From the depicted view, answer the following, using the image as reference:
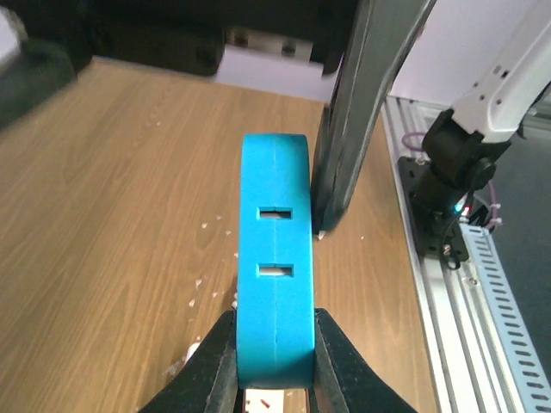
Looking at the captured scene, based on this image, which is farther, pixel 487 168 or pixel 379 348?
pixel 487 168

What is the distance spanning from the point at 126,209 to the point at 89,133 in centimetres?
17.0

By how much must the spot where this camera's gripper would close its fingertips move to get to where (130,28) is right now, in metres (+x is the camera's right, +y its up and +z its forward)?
(-0.054, 0.102, 0.029)

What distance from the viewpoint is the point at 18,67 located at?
0.349 ft

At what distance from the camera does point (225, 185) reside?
481 millimetres

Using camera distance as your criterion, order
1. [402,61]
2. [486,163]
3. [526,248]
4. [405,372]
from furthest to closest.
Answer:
[526,248], [486,163], [405,372], [402,61]

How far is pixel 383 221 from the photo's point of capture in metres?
0.480

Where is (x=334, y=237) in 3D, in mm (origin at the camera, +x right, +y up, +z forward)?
(80, -37, 448)

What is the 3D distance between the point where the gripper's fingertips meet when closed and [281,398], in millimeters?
169

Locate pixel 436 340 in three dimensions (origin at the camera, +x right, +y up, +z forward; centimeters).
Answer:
(18.4, -14.7, 37.9)

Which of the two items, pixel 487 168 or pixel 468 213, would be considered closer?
pixel 487 168

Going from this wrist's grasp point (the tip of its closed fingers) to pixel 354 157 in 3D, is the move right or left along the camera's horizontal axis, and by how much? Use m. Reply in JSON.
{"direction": "right", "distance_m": 0.018}

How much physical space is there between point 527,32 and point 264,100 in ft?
1.358

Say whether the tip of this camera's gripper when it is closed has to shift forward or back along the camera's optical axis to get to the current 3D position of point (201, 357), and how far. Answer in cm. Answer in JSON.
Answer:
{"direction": "back", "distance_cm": 3.0}

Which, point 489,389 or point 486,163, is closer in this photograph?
point 489,389

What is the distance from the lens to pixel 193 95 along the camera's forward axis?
61.8 centimetres

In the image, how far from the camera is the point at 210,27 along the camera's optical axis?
0.127 metres

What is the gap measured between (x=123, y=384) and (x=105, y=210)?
213 millimetres

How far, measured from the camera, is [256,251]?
0.238ft

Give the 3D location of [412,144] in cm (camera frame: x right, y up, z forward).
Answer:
(25.1, 11.8, 61.0)

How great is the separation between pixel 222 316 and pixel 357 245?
38.1 cm

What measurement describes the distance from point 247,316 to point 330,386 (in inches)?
0.81

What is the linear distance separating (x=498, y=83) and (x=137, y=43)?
0.370 m

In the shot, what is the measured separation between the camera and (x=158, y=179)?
47.0 cm

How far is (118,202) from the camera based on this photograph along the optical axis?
43.4 cm

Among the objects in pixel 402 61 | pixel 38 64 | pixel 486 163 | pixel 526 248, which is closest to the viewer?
pixel 402 61

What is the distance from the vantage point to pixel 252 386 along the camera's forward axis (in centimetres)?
7.1
